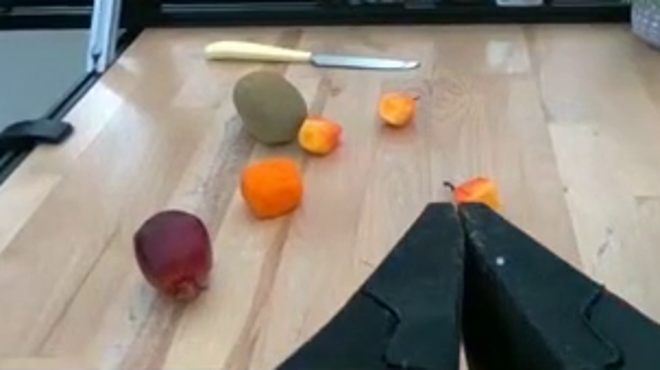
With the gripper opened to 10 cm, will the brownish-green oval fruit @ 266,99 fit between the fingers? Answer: yep
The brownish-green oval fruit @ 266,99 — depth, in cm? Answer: 55.4 cm
